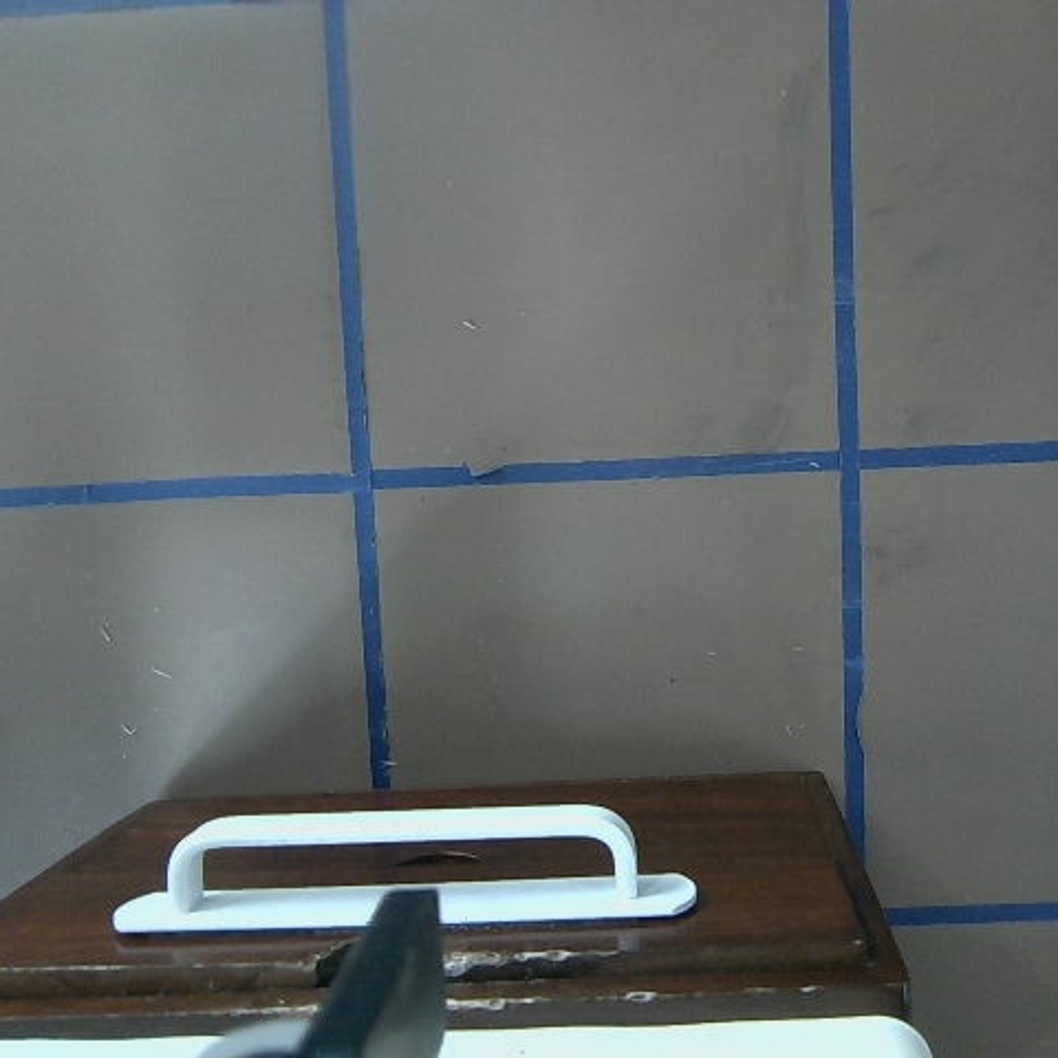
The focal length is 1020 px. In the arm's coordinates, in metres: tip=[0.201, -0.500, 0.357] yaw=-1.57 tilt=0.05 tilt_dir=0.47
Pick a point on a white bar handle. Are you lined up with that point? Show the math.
White bar handle: pixel (525, 821)
Going straight down, the gripper lands at: (714, 613)
Offset right in the picture ~ -0.071 m
Offset up in the picture ~ -0.057 m
Picture right, in the arm's axes = (cos(yaw), sin(yaw)) = (cos(-1.57), sin(-1.57)) = (0.001, -1.000)
Picture up, in the arm's axes = (-sin(yaw), cos(yaw)) = (1.000, 0.001)
Move = offset right * picture right + offset up * picture up = -0.071 * (0.001, -1.000) + (-0.057) * (1.000, 0.001) = (-0.057, 0.071) m
Target = tip + move = (0.201, -0.500) + (-0.057, 0.071) = (0.144, -0.429) m
Distance to move = sqrt((-0.057)**2 + 0.071**2) = 0.091 m
Lined up (within 0.02 m)? 0.091 >= 0.02, so no
